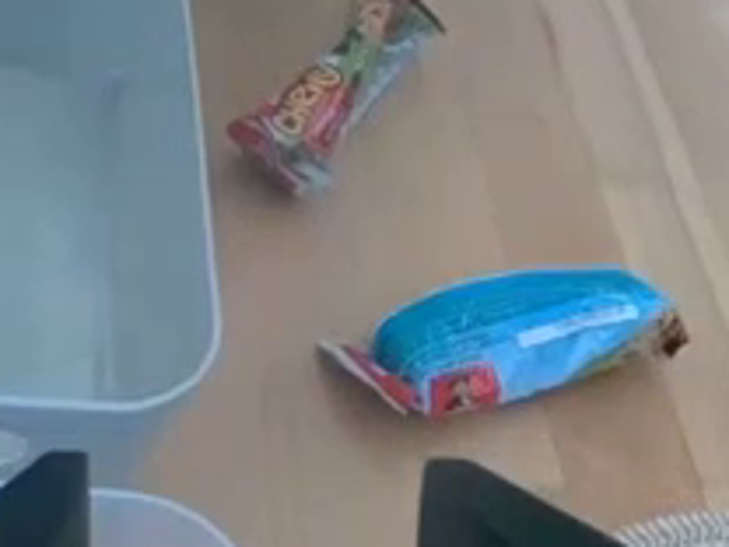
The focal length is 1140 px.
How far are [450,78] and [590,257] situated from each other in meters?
0.094

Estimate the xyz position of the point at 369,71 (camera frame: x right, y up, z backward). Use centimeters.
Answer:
(0.0, 7.1, -41.4)

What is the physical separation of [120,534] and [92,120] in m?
0.193

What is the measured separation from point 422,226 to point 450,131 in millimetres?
55

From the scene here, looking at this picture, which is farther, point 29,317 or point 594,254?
point 594,254

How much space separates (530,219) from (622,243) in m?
0.035

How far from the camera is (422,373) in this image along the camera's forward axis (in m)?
0.345

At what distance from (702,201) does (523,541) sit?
1.325 ft

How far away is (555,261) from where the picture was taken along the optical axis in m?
0.423

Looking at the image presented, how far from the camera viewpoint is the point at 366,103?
417 millimetres

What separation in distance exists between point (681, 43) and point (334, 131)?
21.5 cm

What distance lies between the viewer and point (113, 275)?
1.132 feet

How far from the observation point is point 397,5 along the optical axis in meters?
0.440

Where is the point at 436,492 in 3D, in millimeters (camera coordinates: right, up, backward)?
(6, -20, -104)

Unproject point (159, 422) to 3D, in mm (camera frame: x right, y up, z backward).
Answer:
(-44, -32, -237)

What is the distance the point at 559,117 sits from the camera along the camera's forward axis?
47.9 cm

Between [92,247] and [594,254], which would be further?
[594,254]

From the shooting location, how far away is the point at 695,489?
37.7cm

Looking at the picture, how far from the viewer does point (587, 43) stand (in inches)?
20.42

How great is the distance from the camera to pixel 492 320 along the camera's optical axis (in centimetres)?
36.1
